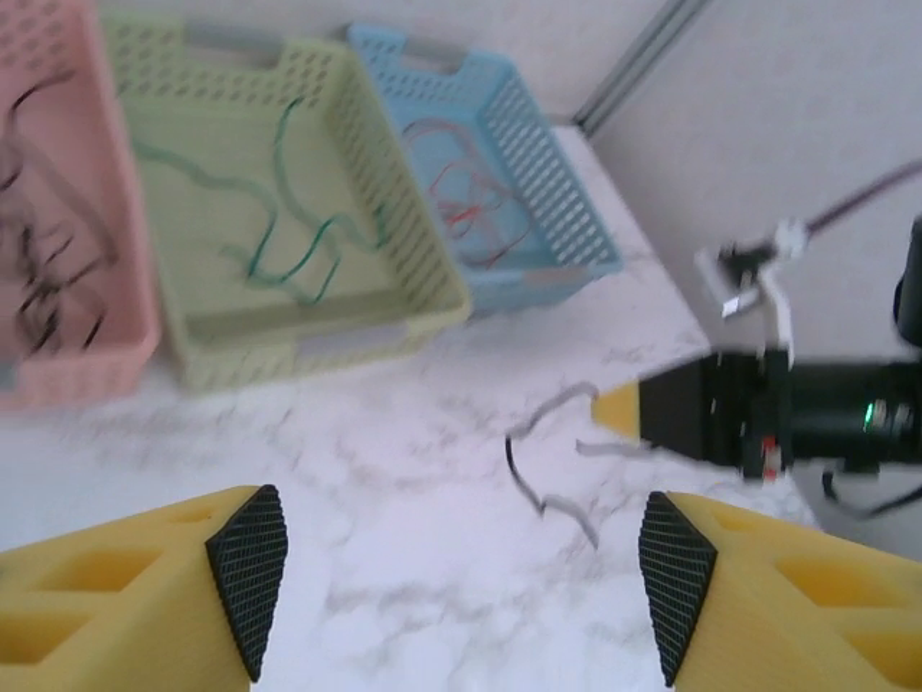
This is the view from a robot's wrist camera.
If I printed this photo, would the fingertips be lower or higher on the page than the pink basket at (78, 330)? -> lower
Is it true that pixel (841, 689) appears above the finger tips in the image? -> no
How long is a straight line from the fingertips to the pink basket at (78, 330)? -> 37 cm
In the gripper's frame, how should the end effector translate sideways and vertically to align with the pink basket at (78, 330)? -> 25 cm to the left / 10 cm down
